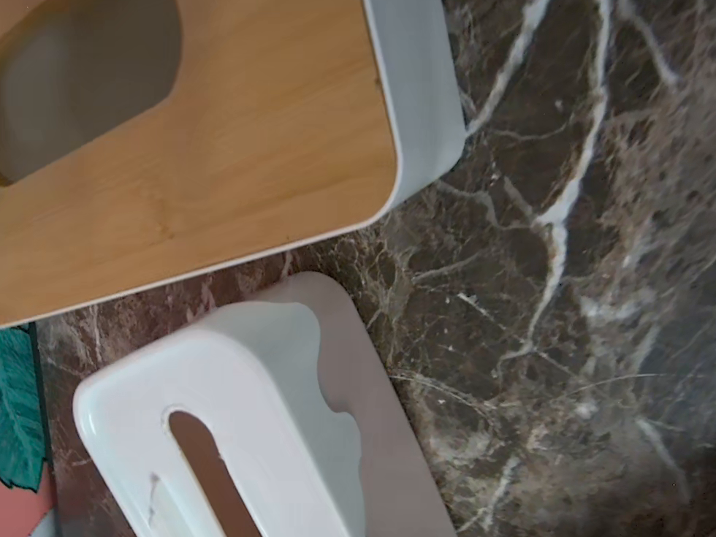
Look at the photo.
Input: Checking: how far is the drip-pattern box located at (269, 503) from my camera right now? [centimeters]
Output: Looks like 18.5 cm.
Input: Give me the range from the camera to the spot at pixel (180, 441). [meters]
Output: About 0.200 m.
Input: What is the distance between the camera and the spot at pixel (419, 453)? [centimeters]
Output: I'd say 24.3 cm.
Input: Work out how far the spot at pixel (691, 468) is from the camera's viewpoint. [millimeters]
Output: That's 206 mm.
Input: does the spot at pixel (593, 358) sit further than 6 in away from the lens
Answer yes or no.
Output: Yes.
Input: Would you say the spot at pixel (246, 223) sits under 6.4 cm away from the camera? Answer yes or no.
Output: No.
